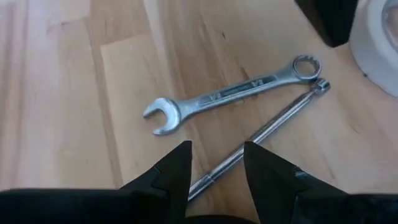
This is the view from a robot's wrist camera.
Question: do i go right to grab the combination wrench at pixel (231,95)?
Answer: Yes.

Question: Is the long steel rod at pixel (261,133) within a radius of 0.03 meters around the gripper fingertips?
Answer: No.

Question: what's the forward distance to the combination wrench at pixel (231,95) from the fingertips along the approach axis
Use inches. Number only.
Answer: 1.7

